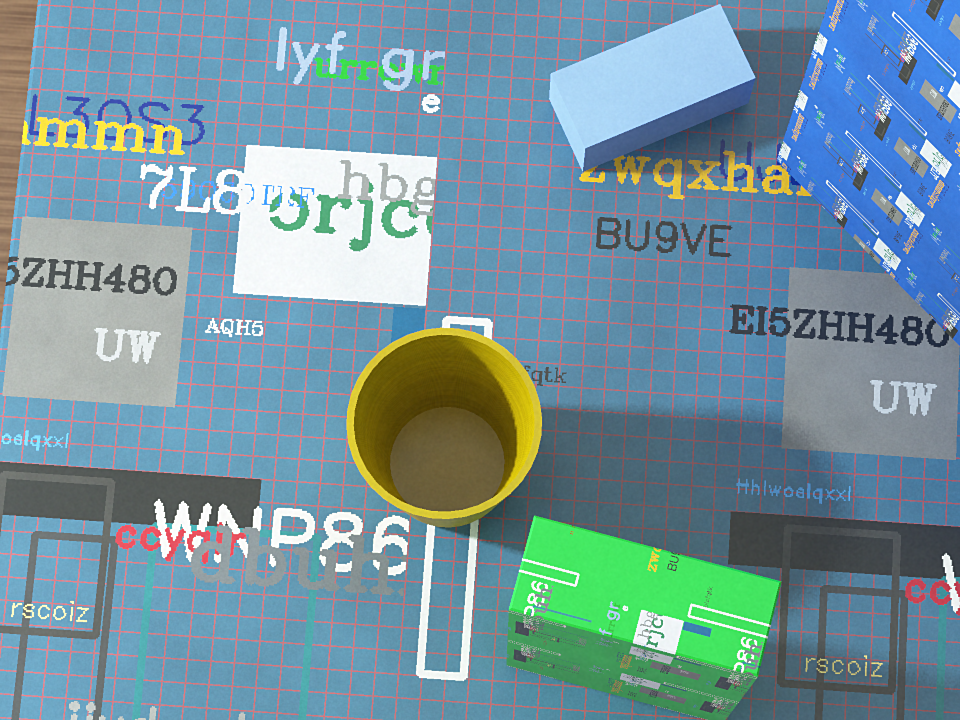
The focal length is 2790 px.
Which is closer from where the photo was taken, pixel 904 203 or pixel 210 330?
pixel 904 203

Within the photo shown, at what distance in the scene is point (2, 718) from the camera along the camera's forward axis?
119.6 centimetres

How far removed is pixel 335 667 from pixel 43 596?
130 mm

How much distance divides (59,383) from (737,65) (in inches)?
12.97

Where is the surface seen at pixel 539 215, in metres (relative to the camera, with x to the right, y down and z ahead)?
(0.027, -0.065, 1.247)

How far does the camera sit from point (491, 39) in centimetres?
126.7

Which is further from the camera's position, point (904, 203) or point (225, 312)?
point (225, 312)

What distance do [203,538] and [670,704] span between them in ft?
0.70

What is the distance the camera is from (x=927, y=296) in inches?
47.95

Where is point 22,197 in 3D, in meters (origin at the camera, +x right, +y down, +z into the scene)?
(-0.205, -0.073, 1.250)

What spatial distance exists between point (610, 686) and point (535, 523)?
151 mm

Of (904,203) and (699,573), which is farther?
(904,203)

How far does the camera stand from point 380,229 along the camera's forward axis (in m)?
1.25

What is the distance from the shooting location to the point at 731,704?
44.34 inches

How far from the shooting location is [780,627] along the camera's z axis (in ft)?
3.95

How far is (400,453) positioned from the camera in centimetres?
121.8

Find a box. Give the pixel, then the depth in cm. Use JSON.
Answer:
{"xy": [638, 620], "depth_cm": 103.9}

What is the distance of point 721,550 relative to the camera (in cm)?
121.1
